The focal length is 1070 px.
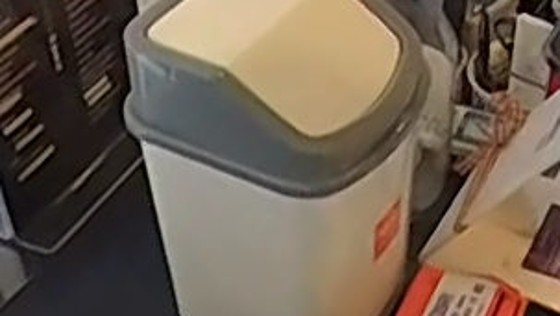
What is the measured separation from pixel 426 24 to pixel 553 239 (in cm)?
17.2

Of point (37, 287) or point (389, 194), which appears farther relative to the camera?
point (37, 287)

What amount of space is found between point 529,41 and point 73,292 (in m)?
0.452

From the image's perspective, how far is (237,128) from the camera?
541 millimetres

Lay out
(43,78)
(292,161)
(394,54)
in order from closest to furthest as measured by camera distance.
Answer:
1. (292,161)
2. (394,54)
3. (43,78)

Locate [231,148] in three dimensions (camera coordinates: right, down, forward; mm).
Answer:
(-24, -5, 552)

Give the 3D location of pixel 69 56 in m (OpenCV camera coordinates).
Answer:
(-0.173, -0.084, 0.908)

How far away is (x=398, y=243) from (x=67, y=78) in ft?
1.271

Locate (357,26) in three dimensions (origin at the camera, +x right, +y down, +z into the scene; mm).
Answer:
(43, -73, 597)

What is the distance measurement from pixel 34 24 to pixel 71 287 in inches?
9.52

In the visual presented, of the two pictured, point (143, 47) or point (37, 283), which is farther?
point (37, 283)

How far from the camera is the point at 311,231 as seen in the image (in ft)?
1.961

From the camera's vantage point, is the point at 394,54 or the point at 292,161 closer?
the point at 292,161

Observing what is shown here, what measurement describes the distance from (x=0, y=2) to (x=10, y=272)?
25.0 centimetres

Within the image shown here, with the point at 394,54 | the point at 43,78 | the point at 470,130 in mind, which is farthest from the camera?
the point at 43,78

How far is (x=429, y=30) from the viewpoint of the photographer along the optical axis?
683 mm

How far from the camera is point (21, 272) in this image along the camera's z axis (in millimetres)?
943

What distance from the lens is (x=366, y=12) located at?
599 mm

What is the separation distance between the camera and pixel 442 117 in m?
0.752

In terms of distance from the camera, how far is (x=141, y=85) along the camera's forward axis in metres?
0.566

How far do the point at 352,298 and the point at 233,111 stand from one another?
150mm

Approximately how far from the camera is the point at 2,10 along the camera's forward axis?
0.813m

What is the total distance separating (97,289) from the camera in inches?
37.83
